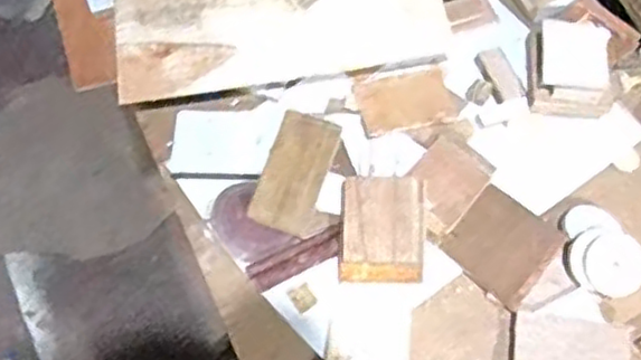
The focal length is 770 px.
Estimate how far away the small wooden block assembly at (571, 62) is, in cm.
79.8
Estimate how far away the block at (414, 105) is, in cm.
79.6
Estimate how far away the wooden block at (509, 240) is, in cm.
73.3
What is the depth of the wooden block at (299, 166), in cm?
73.6
